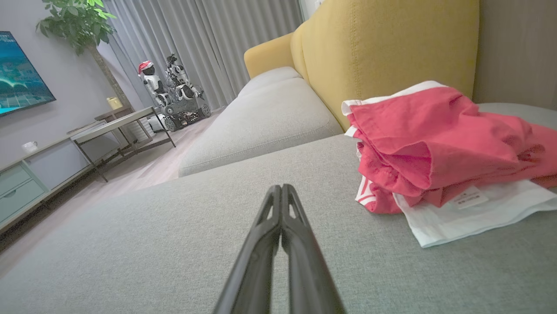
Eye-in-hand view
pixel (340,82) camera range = 23 inches
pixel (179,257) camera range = 10 inches
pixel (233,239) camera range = 10 inches
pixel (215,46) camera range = 131 inches
